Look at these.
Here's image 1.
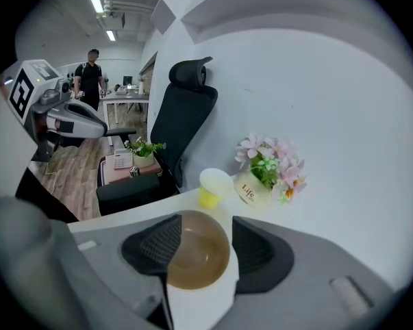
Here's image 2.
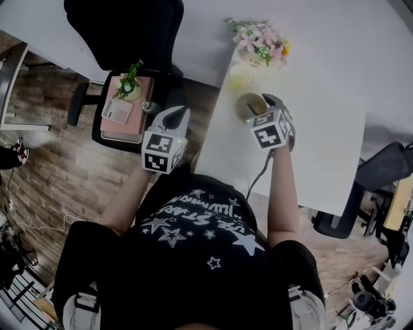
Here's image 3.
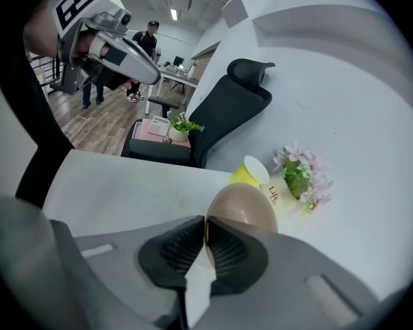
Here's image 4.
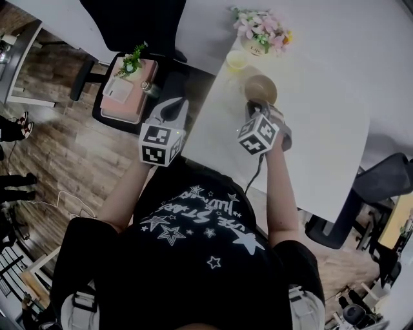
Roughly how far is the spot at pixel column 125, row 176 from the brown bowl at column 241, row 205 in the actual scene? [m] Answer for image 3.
0.193 m
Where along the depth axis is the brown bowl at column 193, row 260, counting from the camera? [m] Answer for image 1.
0.142 m
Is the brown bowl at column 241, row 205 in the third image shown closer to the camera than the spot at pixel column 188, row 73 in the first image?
yes
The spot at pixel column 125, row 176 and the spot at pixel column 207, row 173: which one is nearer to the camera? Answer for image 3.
the spot at pixel column 125, row 176
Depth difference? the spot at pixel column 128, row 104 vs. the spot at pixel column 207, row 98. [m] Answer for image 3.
0.814 m
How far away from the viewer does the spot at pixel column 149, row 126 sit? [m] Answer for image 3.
0.574 m
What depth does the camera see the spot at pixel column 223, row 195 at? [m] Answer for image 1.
0.188 m
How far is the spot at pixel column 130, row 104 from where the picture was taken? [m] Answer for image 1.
2.636 m
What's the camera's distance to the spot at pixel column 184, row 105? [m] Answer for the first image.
0.483 m
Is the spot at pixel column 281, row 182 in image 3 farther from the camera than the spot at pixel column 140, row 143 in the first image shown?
no
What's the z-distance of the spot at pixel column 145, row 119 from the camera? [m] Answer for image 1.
2.217 m
